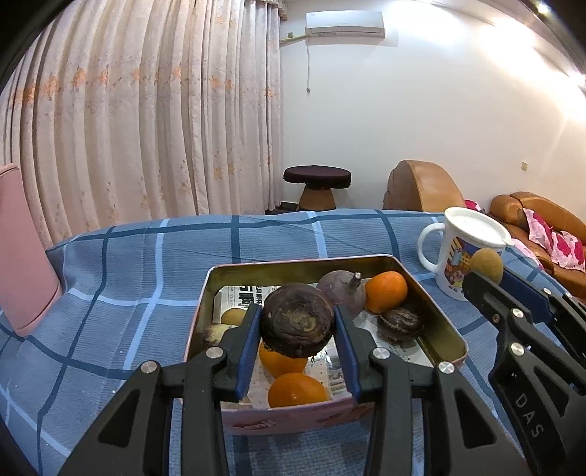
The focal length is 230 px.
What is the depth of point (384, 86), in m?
1.684
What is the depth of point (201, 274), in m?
0.256
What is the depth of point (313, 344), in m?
0.101
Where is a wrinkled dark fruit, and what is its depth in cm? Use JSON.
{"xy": [297, 313], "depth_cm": 10.8}
